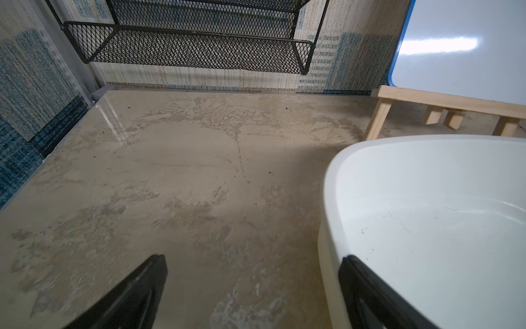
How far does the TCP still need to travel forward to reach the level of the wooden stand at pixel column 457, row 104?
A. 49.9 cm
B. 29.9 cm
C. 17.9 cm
C. 17.9 cm
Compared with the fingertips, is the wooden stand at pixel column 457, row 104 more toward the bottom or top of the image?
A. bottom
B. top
B. top
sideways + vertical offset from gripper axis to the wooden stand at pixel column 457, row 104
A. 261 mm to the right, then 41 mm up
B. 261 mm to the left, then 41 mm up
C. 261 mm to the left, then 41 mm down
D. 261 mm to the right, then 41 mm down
A. 261 mm to the right, then 41 mm up
